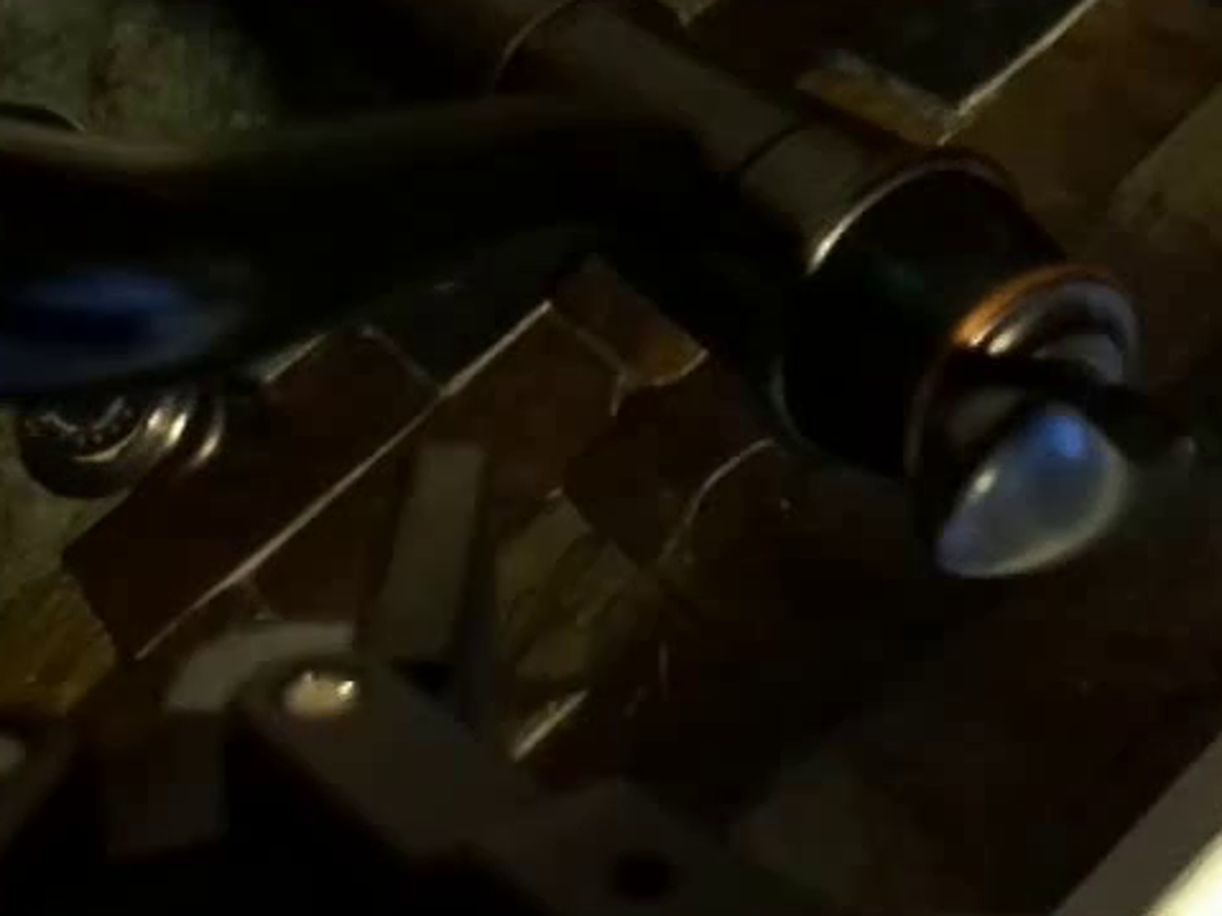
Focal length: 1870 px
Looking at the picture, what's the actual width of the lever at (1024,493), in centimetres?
That'd be about 3.1cm.
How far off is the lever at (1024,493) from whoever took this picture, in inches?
Somewhere near 10.9in.
